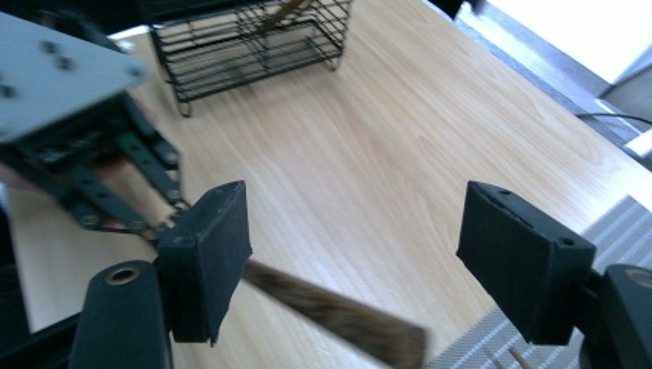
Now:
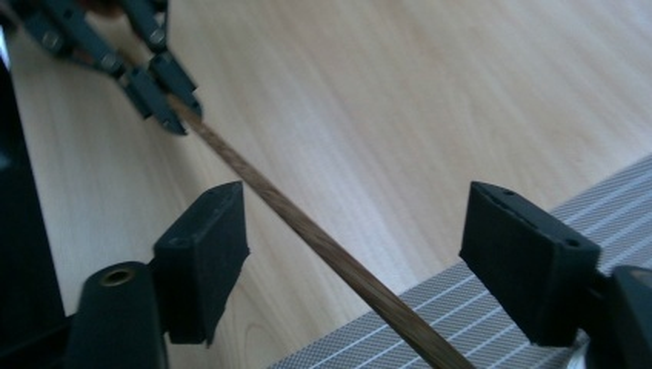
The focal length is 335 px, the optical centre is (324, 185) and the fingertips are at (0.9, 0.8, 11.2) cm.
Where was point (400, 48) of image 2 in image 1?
[363, 160]
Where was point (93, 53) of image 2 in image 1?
[122, 219]
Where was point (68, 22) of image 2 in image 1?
[101, 200]
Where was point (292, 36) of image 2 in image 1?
[270, 156]
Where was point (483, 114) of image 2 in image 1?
[439, 213]
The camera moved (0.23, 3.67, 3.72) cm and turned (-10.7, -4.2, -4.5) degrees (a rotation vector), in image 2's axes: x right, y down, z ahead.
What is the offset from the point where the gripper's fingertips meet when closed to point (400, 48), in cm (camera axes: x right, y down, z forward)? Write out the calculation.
In image 1: (363, 160)
Lens distortion: small
With the camera's turn undone = (363, 160) rotated by (10.7, 4.2, 4.5) degrees = (394, 99)
Parallax in y = 99 - 48 = 51 px
Pixels from centre = 99 - 185 = -86 px
Depth = (focal length * move down - pixels from centre * move ahead) / parallax = (335 * 3.67 - (-86) * 3.72) / 51 = (1229.45 - (-319.92)) / 51 = 1549.37 / 51 = 30.4 cm
Right of the camera = (x - centre x) * depth / focal length = (400 - 324) * 30.4 / 335 = 6.9 cm
Down from the camera = (y - centre y) * depth / focal length = (48 - 185) * 30.4 / 335 = -12.4 cm
Offset = (right, down, depth) - fingertips = (6.9, -12.4, 30.4) - (0.9, 0.8, 11.2) = (6.0, -13.2, 19.2) cm
Is that point where the fingertips would close? no
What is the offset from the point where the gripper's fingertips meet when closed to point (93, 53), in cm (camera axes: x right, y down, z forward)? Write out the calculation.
In image 1: (122, 219)
Lens distortion: small
With the camera's turn undone = (122, 219) rotated by (10.7, 4.2, 4.5) degrees = (154, 142)
Parallax in y = 142 - 53 = 89 px
Pixels from centre = 142 - 185 = -43 px
Depth = (focal length * move down - pixels from centre * move ahead) / parallax = (335 * 3.67 - (-43) * 3.72) / 89 = (1229.45 - (-159.96)) / 89 = 1389.41 / 89 = 15.6 cm
Right of the camera ~ -10.9 cm
Down from the camera ~ -6.2 cm
Offset = (right, down, depth) - fingertips = (-10.9, -6.2, 15.6) - (0.9, 0.8, 11.2) = (-11.8, -7.0, 4.4) cm
Is that point where the fingertips would close? no
